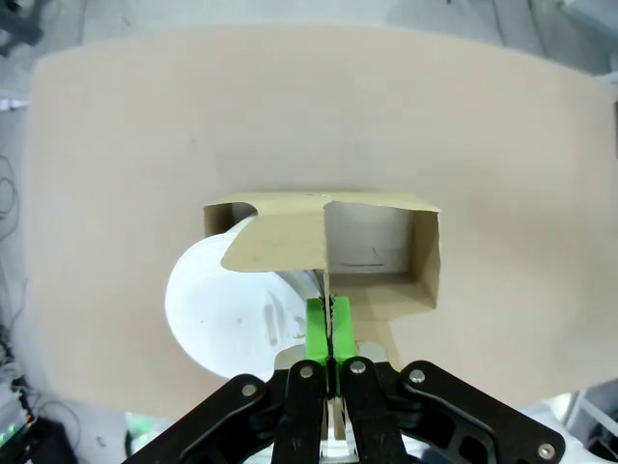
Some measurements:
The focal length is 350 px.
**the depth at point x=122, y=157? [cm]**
44.5 cm

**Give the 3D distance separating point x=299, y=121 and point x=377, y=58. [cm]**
14.1 cm

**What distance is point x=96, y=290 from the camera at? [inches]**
18.4 in

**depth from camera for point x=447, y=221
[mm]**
460 mm

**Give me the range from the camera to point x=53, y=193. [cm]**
44.9 cm

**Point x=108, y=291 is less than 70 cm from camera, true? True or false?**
true

